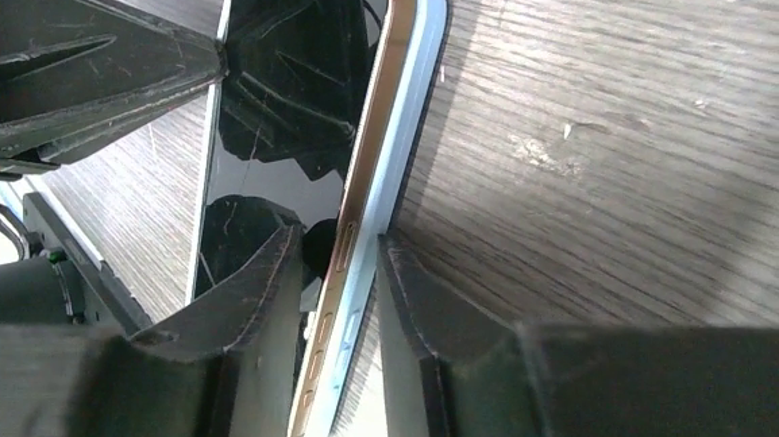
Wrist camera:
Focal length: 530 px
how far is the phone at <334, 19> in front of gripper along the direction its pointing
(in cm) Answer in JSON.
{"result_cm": 3.7}
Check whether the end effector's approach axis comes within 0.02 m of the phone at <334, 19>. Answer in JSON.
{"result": false}
